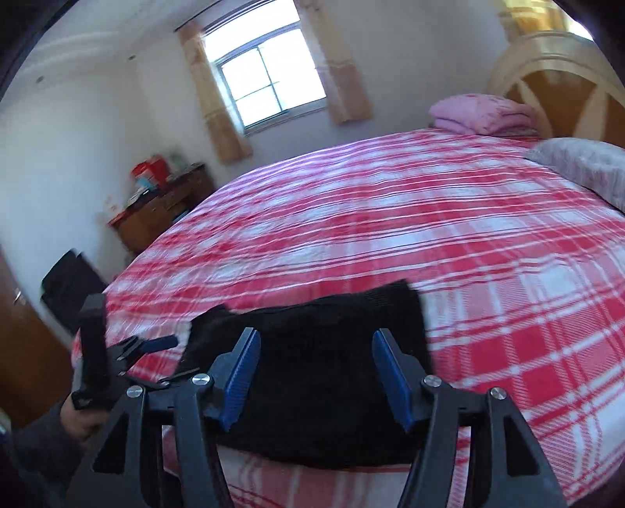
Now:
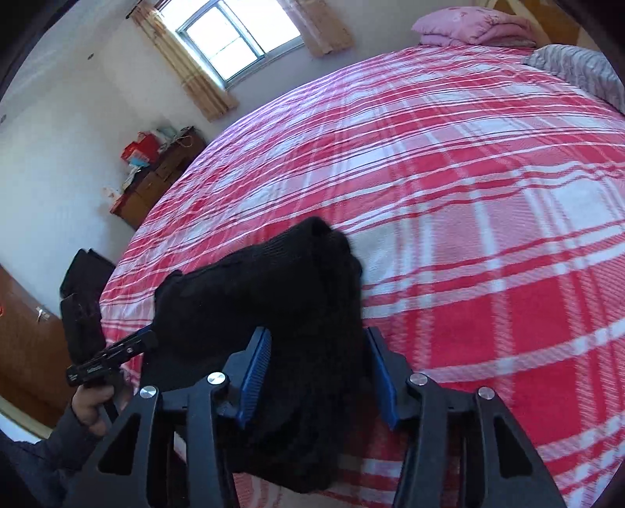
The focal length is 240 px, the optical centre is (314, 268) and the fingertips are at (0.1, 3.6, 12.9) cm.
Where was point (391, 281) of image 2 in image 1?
[440, 329]
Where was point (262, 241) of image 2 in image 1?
[319, 295]
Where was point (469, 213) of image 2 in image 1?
[485, 289]
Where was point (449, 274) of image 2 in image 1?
[476, 324]
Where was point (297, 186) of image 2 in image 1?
[341, 253]
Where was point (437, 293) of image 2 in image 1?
[469, 336]
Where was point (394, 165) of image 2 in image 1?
[425, 250]
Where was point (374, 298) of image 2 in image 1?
[430, 338]
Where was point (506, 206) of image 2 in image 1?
[507, 285]
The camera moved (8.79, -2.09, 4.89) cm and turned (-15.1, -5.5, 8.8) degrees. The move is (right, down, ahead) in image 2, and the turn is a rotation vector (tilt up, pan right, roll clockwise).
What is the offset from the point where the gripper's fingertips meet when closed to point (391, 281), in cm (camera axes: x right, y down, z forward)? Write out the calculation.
Same point in image 1: (440, 329)
Lens distortion: too large to triangulate
Depth by eye ≈ 13.1 cm
Right of the camera ≈ 4.4 cm
Down from the camera ≈ 0.7 cm
Offset = (right, down, depth) - fingertips = (4.4, 0.7, 13.1) - (0.1, 3.6, 12.9) = (4.3, -2.9, 0.2) cm
Is that point where the fingertips would close? no
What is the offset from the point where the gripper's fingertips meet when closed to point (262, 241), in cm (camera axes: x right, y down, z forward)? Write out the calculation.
Same point in image 1: (319, 295)
Lens distortion: small
Corrected for the turn = (319, 295) rotated by (15.1, 5.5, -8.8) degrees = (342, 229)
Disparity in x = 342 - 262 = 80 px
Pixels from centre = 342 - 314 = 28 px
Depth = (focal length * move right - pixels from centre * move ahead) / disparity = (240 * 8.79 - 28 * 4.89) / 80 = (2109.6 - 136.92) / 80 = 1972.68 / 80 = 24.7 cm
Right of the camera ≈ -5.5 cm
Down from the camera ≈ -2.8 cm
Offset = (right, down, depth) - fingertips = (-5.5, -2.8, 24.7) - (0.1, 3.6, 12.9) = (-5.6, -6.4, 11.8) cm
Is that point where the fingertips would close? no
